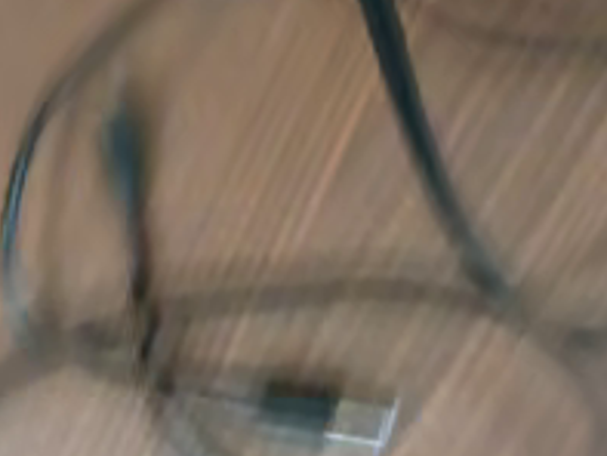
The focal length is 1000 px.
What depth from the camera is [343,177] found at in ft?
0.772

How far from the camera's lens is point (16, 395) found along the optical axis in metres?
0.250

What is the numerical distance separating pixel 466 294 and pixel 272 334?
46 mm

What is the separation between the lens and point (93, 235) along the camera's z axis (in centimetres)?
24.8

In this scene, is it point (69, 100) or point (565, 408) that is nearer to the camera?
point (565, 408)

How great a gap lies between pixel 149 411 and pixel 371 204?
72 mm

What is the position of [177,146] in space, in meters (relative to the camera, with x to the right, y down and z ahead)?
(-0.031, -0.020, 0.245)

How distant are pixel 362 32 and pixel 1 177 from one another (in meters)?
0.099

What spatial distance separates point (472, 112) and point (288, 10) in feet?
0.170

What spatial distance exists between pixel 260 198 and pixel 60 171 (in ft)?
0.174

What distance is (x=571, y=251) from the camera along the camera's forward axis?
222 millimetres

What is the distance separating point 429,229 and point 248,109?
53 millimetres

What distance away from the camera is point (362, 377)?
23.0cm

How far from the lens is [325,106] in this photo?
9.36 inches

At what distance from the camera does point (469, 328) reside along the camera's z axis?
8.89 inches

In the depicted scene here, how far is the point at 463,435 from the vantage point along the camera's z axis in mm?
224

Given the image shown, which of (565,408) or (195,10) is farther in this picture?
(195,10)

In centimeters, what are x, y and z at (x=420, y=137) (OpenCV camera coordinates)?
(2.7, -2.1, 23.0)

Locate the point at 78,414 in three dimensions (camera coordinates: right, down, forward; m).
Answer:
(-0.054, 0.045, 0.245)

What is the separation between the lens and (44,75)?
255 millimetres
